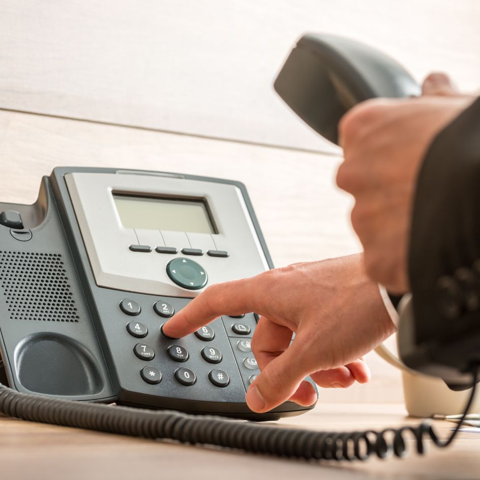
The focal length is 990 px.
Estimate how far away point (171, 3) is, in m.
0.808
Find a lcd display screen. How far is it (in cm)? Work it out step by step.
Location: (164, 214)
Edge pixels: (115, 205), (211, 220)
Size in pixels = √((211 − 115)² + (220 − 205)²) = 97 px
Actual size ≈ 6.3 cm
Distance from the camera = focal length × actual size ÷ size in pixels = 990 × 6.3 ÷ 97 = 64.3 cm
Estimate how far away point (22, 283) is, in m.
0.559
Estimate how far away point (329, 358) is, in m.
0.546
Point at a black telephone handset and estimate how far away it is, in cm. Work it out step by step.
Location: (338, 80)
Edge pixels: (274, 85), (410, 74)
Size in pixels = √((410 − 274)² + (85 − 74)²) = 136 px
Actual size ≈ 6.8 cm
Distance from the camera = focal length × actual size ÷ size in pixels = 990 × 6.8 ÷ 136 = 49.5 cm
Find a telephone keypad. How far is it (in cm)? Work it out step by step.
Location: (190, 355)
Edge pixels: (125, 337), (257, 367)
Size in pixels = √((257 − 125)² + (367 − 337)²) = 135 px
Actual size ≈ 7.6 cm
Distance from the camera = focal length × actual size ÷ size in pixels = 990 × 7.6 ÷ 135 = 55.7 cm
